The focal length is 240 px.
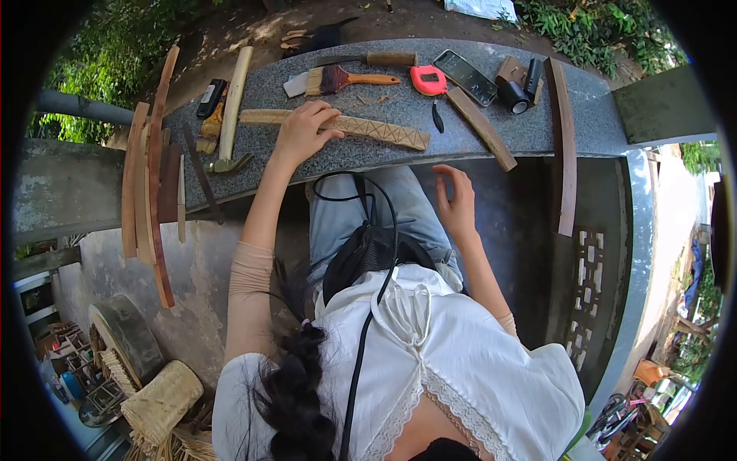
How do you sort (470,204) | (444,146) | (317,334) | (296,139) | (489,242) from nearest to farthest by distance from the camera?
(317,334)
(296,139)
(470,204)
(444,146)
(489,242)

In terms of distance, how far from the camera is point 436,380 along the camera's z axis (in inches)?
6.68

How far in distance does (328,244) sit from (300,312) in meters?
0.270

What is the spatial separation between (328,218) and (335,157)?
0.149 metres

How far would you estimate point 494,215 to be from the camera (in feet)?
3.324

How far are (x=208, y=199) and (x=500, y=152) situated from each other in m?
0.627

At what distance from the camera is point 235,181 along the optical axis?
0.424 m

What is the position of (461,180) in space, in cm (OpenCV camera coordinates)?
(14.6, -8.8, 36.0)

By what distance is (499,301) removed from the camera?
35.1cm

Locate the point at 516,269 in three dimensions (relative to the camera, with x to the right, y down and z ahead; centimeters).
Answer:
(74.5, 18.1, 103.9)

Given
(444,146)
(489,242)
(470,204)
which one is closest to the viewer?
(470,204)

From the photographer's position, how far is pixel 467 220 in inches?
14.46

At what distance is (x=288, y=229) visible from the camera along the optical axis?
970 mm

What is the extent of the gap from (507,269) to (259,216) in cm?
112.3

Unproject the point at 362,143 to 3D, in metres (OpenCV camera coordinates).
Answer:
(-0.019, -0.170, 0.419)

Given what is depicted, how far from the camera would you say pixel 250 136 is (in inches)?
16.44

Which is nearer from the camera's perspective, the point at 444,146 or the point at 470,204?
the point at 470,204

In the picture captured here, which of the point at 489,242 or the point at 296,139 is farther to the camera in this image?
the point at 489,242

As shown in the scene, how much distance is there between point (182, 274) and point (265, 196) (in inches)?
48.72

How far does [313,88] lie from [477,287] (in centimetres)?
48.5

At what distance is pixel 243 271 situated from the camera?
30.3cm

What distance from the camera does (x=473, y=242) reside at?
1.222 ft

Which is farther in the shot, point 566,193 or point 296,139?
point 566,193
